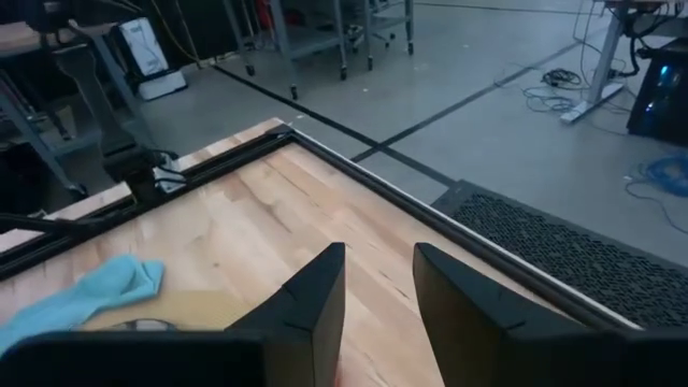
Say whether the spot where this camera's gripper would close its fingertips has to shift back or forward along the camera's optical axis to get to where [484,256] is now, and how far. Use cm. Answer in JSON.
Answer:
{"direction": "forward", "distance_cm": 42.6}

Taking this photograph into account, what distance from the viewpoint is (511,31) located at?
155.66 inches

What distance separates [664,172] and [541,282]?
1916 mm

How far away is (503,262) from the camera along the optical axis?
20.25 inches

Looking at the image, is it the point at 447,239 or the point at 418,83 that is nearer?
the point at 447,239

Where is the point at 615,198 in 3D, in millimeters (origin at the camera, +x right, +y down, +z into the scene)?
(1320, 3, 1692)

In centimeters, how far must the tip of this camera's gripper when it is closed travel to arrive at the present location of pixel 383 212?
54.9

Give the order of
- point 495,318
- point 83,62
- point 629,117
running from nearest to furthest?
point 495,318 → point 83,62 → point 629,117

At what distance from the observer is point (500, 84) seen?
292.1cm

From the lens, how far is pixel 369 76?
11.329 feet

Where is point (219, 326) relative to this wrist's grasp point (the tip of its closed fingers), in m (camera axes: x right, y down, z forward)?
(-0.195, 0.169, 0.396)

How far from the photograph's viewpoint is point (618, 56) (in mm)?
2522

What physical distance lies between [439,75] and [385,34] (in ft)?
4.611

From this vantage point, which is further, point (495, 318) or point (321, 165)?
point (321, 165)

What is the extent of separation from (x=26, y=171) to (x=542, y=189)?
3560 mm

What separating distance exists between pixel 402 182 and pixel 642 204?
3.783 ft

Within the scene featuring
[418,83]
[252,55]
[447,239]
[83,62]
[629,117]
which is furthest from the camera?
[252,55]

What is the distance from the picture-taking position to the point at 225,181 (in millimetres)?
822

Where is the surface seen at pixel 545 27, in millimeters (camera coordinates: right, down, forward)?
(2237, -1913, 3875)

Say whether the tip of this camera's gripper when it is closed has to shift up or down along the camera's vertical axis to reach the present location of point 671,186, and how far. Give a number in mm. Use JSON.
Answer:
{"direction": "up", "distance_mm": 74}

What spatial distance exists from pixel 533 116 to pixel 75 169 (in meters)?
3.443

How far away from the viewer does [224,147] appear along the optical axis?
934mm

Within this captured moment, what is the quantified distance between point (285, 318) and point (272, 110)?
3224 millimetres

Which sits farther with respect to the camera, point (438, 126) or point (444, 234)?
point (438, 126)

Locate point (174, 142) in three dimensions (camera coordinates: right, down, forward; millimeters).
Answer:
(-1423, -457, 2872)

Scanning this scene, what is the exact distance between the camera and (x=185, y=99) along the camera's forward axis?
365.4 centimetres

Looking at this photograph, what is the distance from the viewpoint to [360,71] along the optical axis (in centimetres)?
359.4
